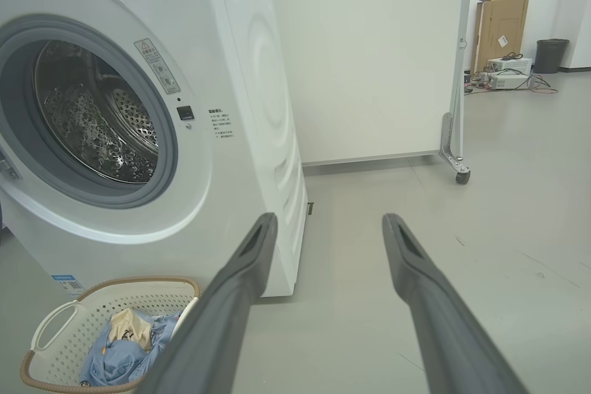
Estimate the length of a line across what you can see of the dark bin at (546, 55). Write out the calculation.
Real size: about 21.2 cm
Opposite edges: (535, 54), (562, 57)
Size in the image = sqrt((562 - 535)^2 + (57 - 54)^2) = 27 px
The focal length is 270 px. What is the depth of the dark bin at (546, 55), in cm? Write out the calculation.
Depth = focal length * real size / size in the image = 270 * 21.2 / 27 = 212.0 cm
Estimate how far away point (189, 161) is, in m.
0.449
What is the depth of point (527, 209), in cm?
77.3
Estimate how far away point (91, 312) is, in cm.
53.5
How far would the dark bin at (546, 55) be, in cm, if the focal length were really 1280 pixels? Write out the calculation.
Depth = focal length * real size / size in the image = 1280 * 21.2 / 27 = 1005.0 cm
